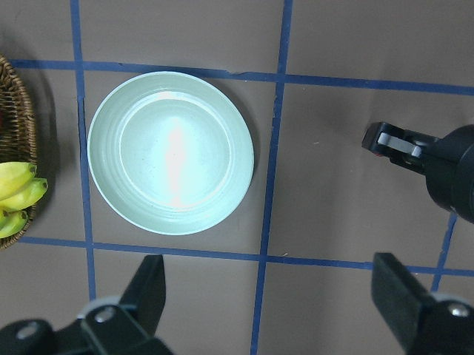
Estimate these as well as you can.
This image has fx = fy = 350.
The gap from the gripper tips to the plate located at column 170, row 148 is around 29 centimetres.
